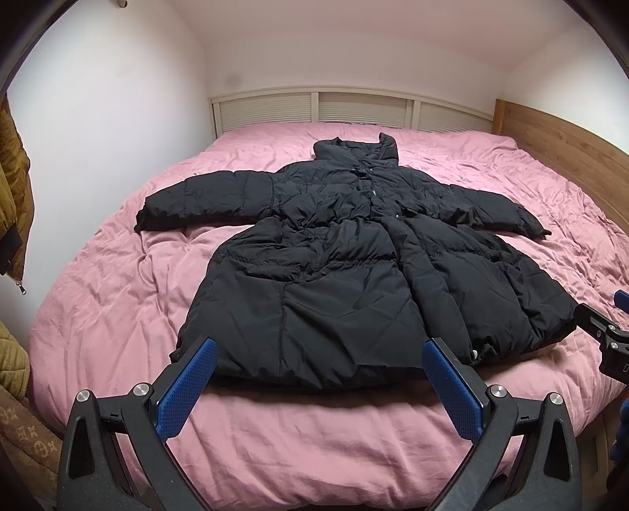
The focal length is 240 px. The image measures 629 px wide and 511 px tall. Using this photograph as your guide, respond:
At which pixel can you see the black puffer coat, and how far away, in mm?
(346, 252), 337 mm

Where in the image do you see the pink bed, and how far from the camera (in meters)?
(315, 440), 0.184 meters

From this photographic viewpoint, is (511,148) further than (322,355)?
Yes

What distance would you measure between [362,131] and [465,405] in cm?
144.1

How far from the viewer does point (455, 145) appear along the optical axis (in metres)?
1.097

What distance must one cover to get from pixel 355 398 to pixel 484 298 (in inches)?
7.42

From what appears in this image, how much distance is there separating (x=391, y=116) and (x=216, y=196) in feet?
5.174

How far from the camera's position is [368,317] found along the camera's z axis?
243mm

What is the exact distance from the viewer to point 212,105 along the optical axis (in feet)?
4.718

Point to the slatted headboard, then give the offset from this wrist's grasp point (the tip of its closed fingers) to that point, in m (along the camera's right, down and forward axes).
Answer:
(354, 108), offset (0.250, -1.181, 1.346)

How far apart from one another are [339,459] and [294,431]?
5.2 cm

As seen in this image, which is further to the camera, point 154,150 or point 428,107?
point 428,107

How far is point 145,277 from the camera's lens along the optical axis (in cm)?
36.7

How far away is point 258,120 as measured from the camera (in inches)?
60.46

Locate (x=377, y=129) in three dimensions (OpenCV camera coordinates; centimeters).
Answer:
(34.9, -83.5, 127.2)

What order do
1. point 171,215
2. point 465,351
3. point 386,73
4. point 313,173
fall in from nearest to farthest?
point 465,351, point 171,215, point 313,173, point 386,73

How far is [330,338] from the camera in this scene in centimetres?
22.9

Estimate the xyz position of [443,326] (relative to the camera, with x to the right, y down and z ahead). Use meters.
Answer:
(0.128, 0.061, 0.224)

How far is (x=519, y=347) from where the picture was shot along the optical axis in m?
0.215

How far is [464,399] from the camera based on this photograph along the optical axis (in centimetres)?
6.4
